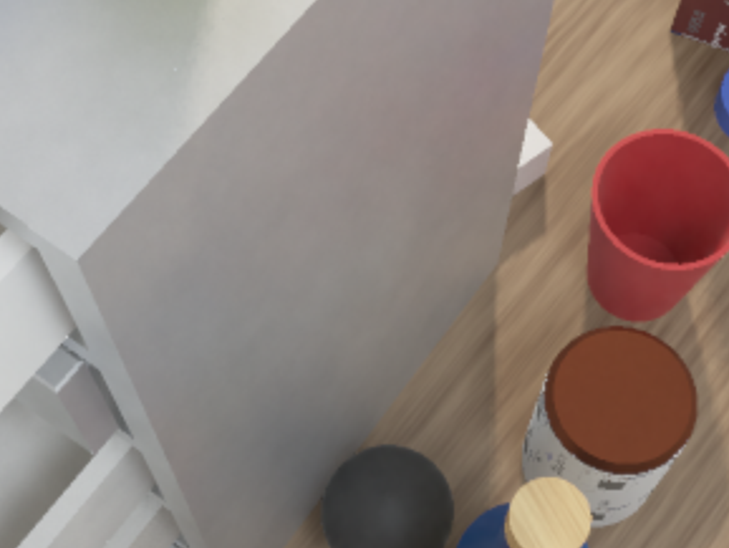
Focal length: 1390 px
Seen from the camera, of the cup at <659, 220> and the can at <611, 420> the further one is the cup.
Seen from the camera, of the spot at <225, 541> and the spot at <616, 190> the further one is the spot at <616, 190>.
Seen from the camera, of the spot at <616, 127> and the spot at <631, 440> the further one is the spot at <616, 127>.
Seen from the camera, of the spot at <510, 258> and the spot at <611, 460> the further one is the spot at <510, 258>.
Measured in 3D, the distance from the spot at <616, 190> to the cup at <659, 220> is 46 mm.
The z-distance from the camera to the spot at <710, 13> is 826 mm.
